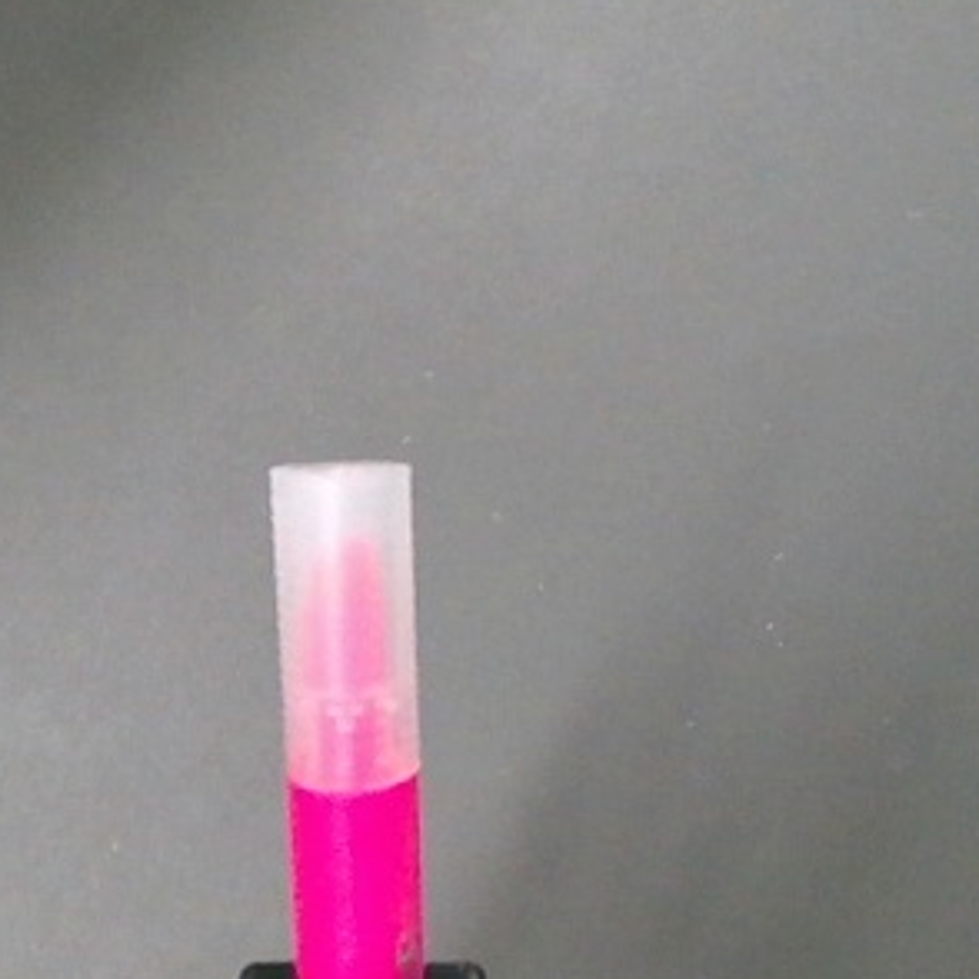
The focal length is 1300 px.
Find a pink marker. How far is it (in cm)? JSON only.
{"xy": [354, 900], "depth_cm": 14.6}
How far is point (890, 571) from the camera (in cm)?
50.9
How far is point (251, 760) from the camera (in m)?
0.46
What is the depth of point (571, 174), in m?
0.52
